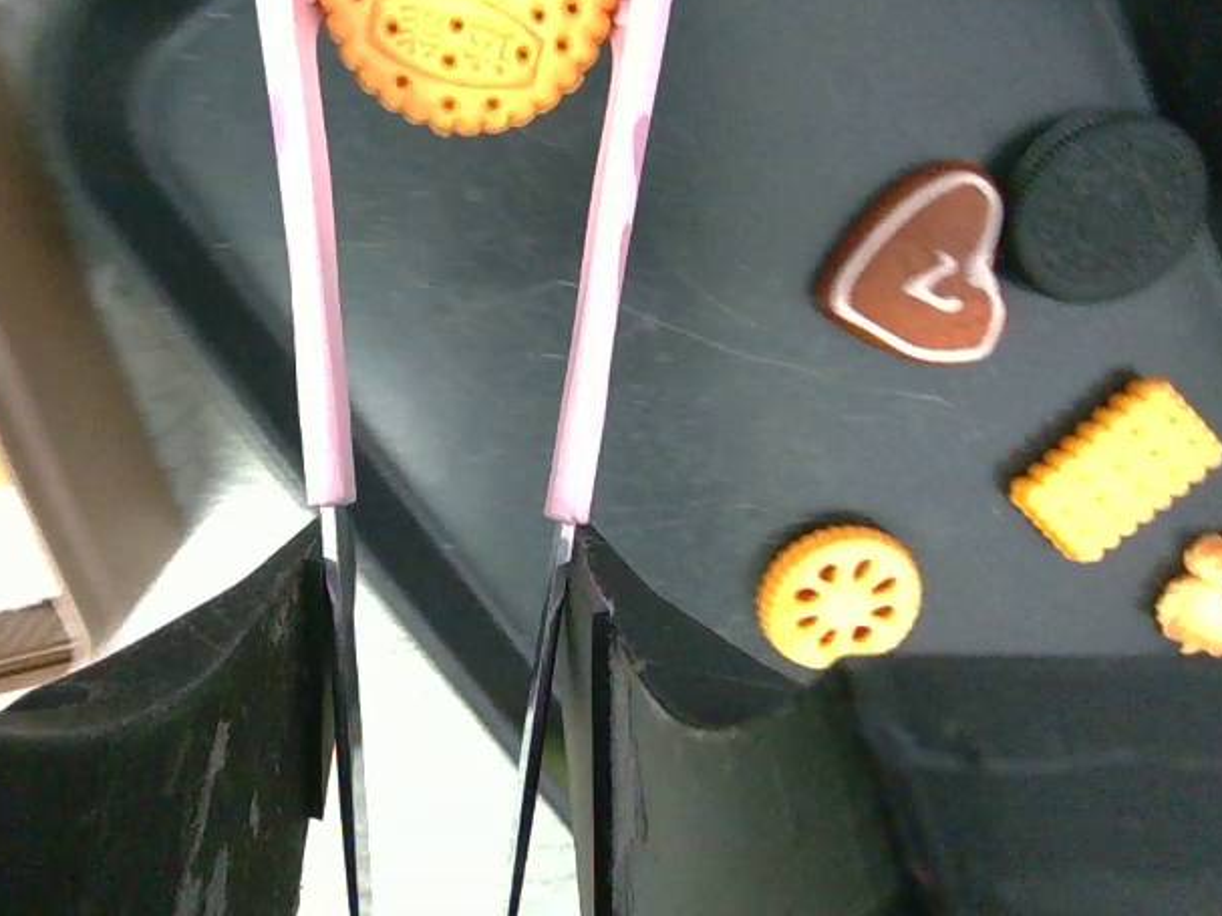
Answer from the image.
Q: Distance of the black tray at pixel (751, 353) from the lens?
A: approx. 0.231 m
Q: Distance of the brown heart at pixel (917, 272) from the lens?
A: approx. 0.214 m
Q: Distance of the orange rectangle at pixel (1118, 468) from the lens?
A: approx. 0.232 m
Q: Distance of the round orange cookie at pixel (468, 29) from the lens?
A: approx. 0.130 m
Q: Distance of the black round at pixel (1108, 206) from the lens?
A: approx. 0.205 m
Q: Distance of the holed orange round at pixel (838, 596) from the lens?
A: approx. 0.245 m
